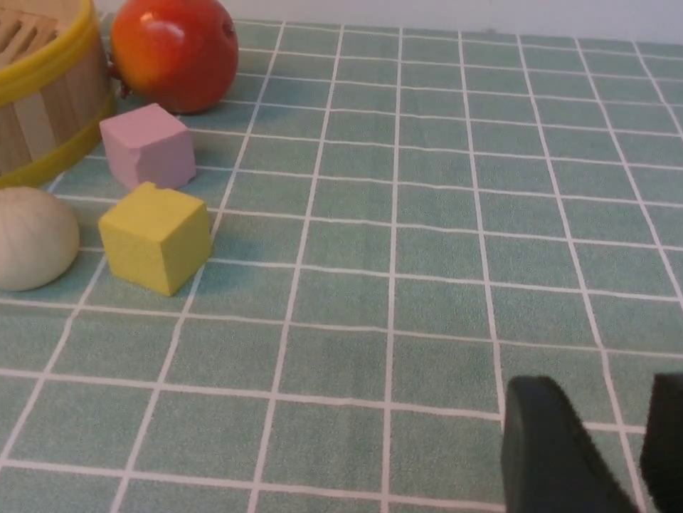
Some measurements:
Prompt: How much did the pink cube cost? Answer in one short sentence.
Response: The photo can't show what the pink cube cost.

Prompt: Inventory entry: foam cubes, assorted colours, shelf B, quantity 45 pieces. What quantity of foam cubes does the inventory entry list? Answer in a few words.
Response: 45 pieces

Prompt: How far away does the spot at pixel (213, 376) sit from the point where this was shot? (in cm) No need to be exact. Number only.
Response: 28

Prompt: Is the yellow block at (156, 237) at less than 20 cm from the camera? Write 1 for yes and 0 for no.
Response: 0

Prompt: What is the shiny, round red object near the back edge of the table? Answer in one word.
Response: Apple

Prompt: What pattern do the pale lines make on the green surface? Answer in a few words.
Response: A grid of squares

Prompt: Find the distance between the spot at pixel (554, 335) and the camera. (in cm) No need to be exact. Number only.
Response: 30

